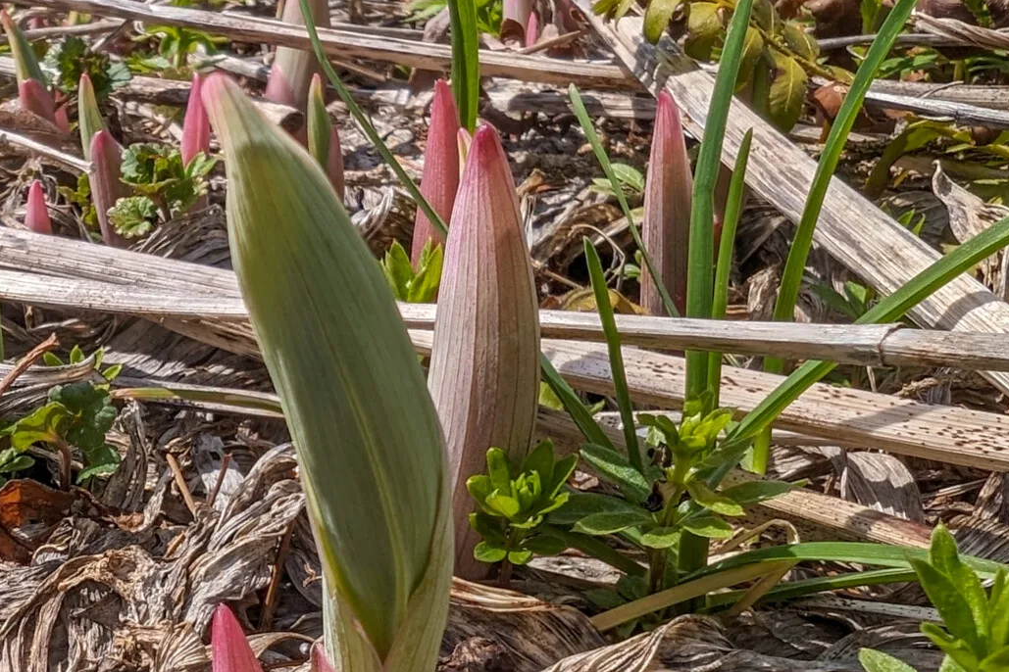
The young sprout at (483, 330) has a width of 0.018 m.
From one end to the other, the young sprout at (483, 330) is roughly 0.081 m.
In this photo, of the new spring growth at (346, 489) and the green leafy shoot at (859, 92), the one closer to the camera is the new spring growth.
